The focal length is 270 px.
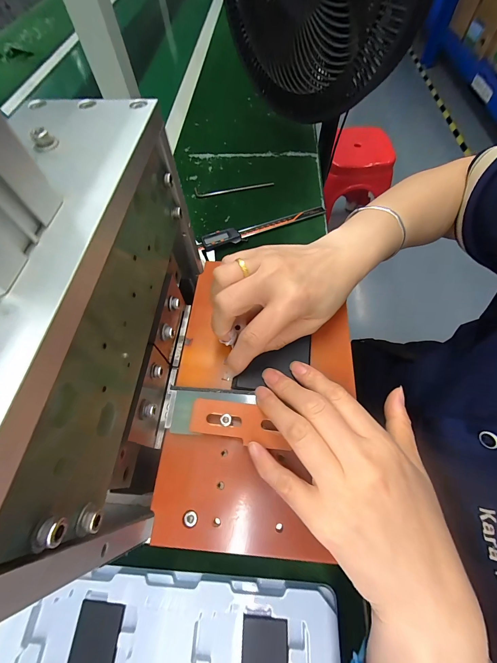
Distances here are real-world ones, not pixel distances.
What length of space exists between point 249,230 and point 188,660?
48.3cm

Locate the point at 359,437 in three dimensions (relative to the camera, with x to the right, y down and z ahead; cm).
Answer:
(6.5, 6.2, 15.8)

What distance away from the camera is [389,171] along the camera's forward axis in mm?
1030

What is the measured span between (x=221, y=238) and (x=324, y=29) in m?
0.334

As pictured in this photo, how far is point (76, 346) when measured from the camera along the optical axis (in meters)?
0.105

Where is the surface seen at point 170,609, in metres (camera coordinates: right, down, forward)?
(-0.065, 0.231, 0.225)

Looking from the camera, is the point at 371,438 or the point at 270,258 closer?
the point at 371,438

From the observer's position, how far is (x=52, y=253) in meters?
0.107

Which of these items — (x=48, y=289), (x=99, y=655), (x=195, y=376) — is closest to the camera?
(x=48, y=289)

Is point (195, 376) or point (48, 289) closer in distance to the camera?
point (48, 289)

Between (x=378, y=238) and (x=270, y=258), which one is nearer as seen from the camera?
(x=270, y=258)

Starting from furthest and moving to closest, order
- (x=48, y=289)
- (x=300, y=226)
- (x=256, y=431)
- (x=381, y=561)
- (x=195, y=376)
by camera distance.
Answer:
(x=300, y=226) → (x=195, y=376) → (x=256, y=431) → (x=381, y=561) → (x=48, y=289)

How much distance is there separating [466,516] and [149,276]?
0.262 metres

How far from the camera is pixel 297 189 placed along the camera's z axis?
489 millimetres

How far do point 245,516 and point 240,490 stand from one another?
0.014 meters

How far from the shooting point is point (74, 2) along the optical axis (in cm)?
30.3

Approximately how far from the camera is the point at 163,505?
176mm

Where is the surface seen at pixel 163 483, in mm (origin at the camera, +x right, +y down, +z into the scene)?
(-57, 102, 182)

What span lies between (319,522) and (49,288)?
0.170m

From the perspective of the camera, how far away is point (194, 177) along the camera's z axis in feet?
1.701

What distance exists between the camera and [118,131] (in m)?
0.150

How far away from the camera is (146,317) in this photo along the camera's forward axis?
165mm

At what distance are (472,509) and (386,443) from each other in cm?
9.1
